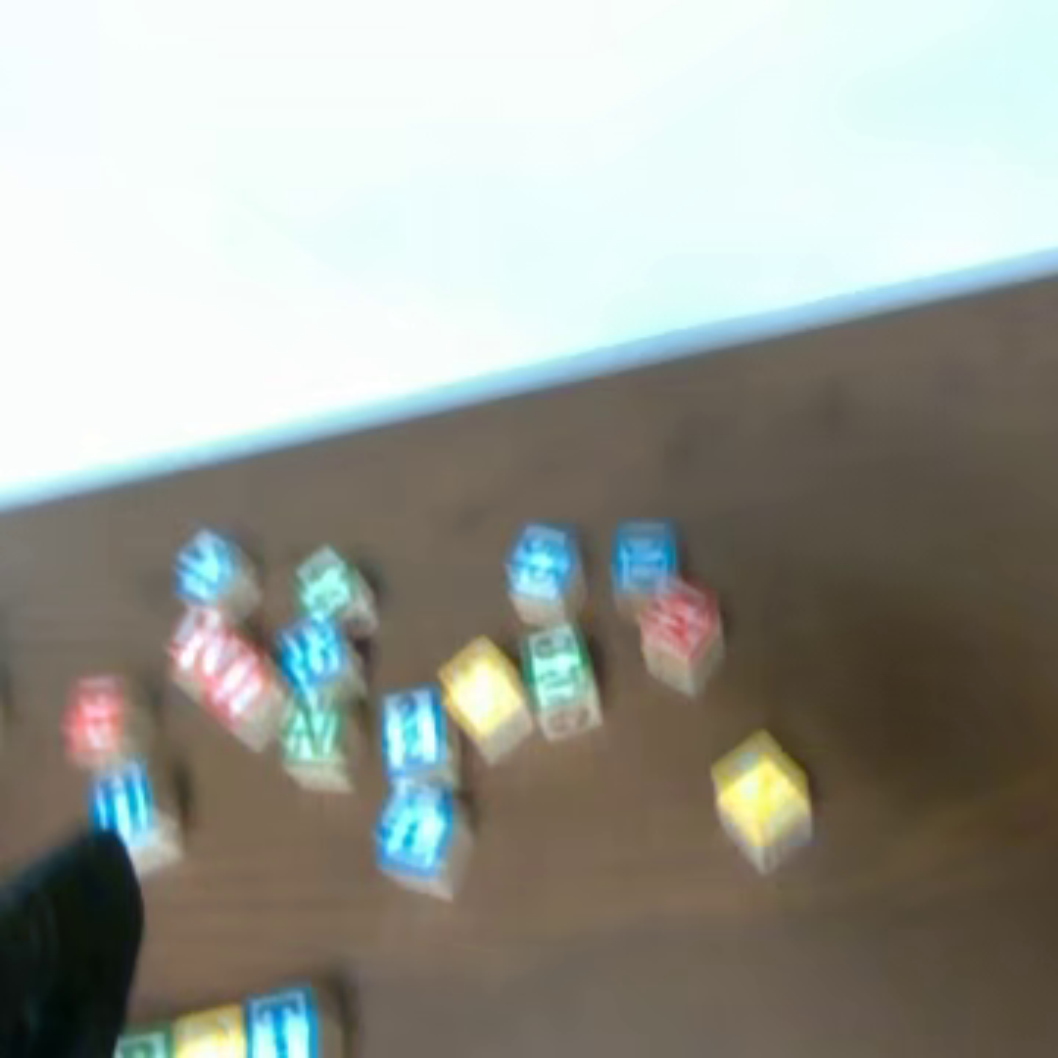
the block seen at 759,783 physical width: 4 cm
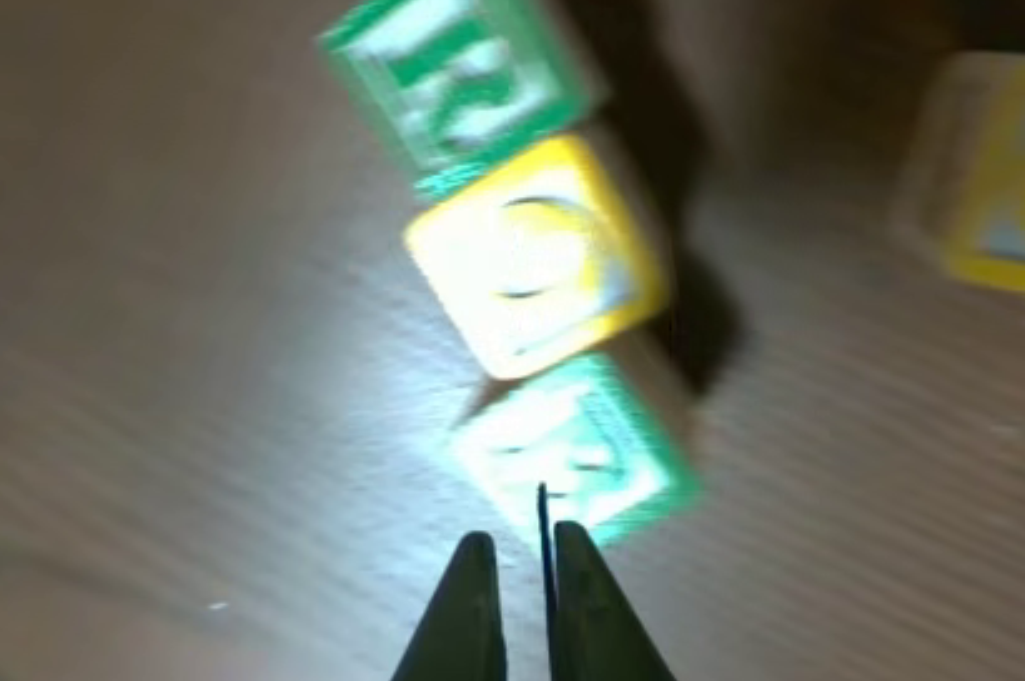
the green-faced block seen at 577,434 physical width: 4 cm
